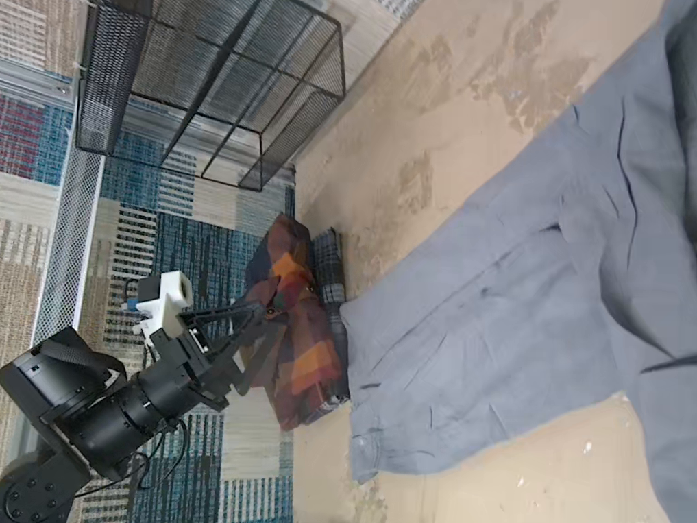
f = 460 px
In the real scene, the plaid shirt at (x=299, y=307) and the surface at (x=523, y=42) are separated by 443 millimeters, point to point.
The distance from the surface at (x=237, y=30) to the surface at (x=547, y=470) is 679 millimeters.
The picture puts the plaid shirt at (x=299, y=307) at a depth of 718 millimeters.
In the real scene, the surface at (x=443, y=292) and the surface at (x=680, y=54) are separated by 304 millimeters, point to point.
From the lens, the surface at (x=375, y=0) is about 742 millimeters away.
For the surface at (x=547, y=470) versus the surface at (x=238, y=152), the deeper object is the surface at (x=238, y=152).
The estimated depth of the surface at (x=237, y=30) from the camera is 727 millimeters.
